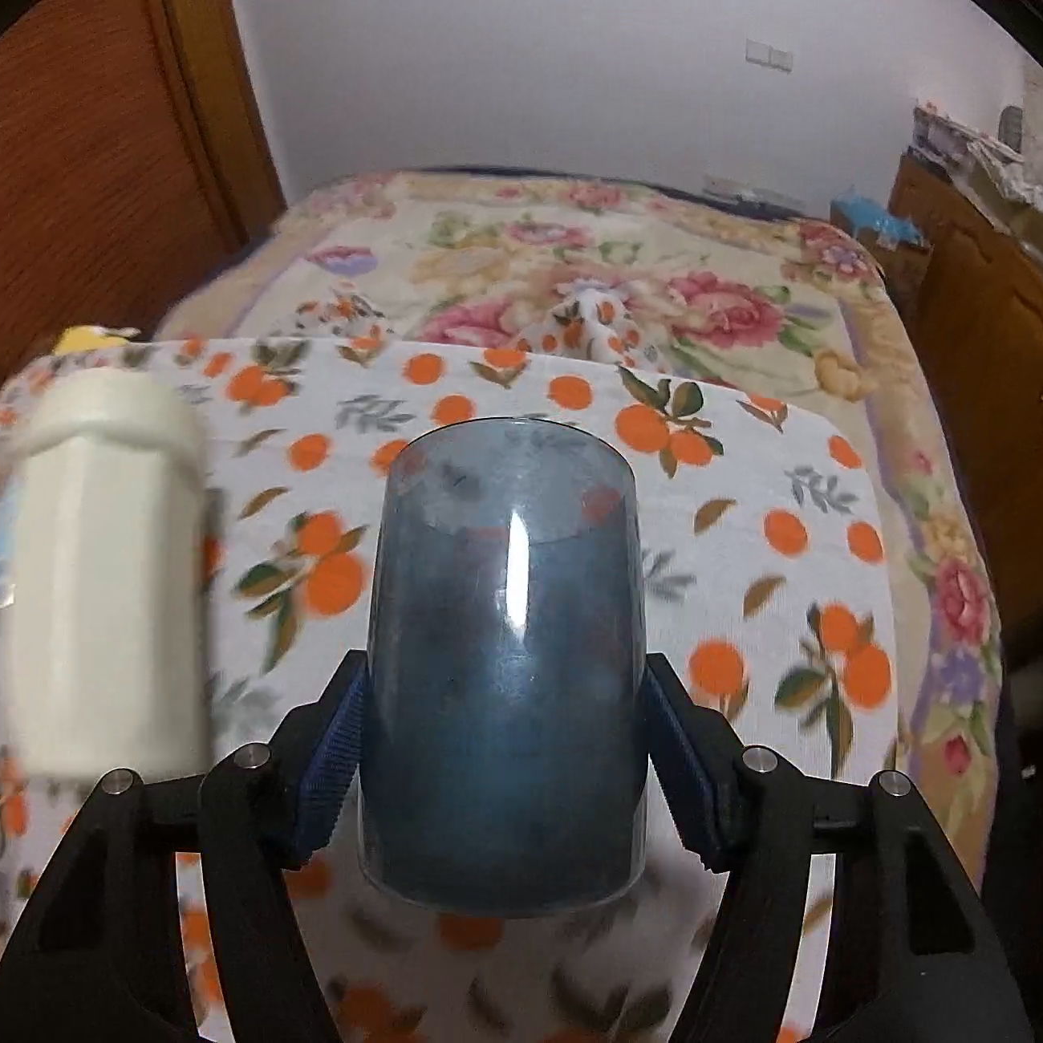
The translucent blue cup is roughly six centimetres across.
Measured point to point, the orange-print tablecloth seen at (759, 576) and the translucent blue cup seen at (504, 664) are thirteen centimetres apart.
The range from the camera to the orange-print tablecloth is seventeen centimetres.
